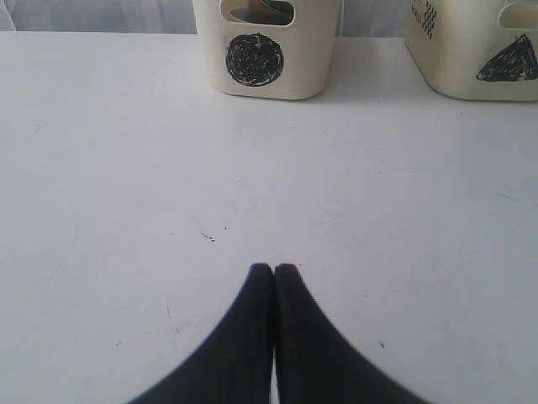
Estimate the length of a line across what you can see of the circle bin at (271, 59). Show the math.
True span ~ 15.0 cm
Opposite edges: (203, 49), (332, 49)
Span in pixels = 332 - 203 = 129 px
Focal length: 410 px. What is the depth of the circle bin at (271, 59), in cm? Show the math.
Depth = focal length * true span / span in pixels = 410 * 15.0 / 129 = 47.7 cm
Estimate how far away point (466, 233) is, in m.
0.339
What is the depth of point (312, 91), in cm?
50.2
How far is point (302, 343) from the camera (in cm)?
7.6
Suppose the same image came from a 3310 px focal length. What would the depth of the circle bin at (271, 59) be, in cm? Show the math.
Depth = focal length * true span / span in pixels = 3310 * 15.0 / 129 = 384.9 cm
